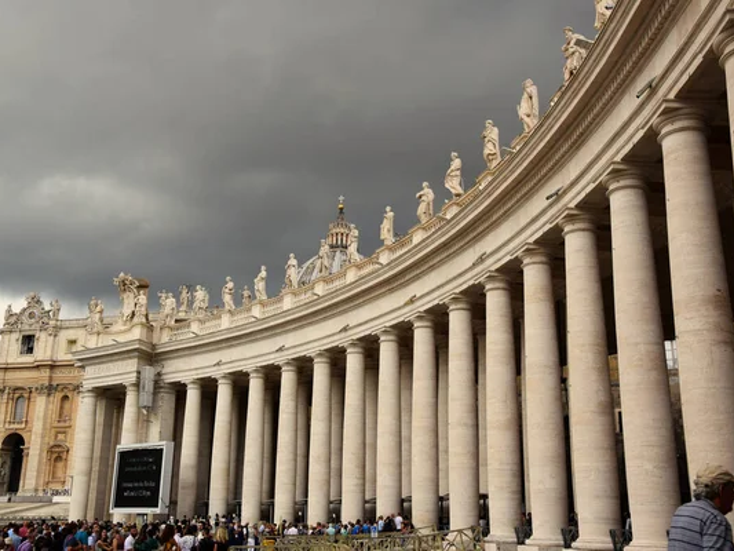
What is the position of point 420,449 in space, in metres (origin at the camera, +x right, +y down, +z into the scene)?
(2.94, 9.54, 41.76)

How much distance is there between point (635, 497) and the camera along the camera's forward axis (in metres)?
22.4

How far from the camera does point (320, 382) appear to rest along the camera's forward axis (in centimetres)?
5427

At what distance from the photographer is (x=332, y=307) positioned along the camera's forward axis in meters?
54.0

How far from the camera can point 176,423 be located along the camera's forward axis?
7276 centimetres

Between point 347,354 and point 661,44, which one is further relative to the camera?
point 347,354

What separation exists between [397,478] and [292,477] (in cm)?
1386

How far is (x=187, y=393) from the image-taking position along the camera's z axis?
6766cm

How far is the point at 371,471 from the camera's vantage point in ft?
178

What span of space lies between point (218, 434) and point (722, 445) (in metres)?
49.5

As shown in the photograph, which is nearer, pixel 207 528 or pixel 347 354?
pixel 207 528

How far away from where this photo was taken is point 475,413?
128 ft

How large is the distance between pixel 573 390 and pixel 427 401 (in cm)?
1530

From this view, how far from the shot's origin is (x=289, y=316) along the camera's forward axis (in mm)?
58081

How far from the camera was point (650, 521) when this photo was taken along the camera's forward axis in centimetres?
2178

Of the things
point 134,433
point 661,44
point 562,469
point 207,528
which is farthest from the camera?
point 134,433

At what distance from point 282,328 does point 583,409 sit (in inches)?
1410

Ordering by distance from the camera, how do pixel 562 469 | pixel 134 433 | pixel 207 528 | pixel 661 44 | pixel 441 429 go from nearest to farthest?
pixel 661 44
pixel 562 469
pixel 207 528
pixel 441 429
pixel 134 433

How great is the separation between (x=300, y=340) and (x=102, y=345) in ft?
88.1

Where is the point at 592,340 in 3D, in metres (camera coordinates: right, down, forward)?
(8.10, 2.35, 27.46)

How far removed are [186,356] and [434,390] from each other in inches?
1309

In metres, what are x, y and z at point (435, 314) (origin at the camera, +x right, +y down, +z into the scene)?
(3.96, 2.26, 43.96)

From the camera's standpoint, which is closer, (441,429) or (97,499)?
(441,429)
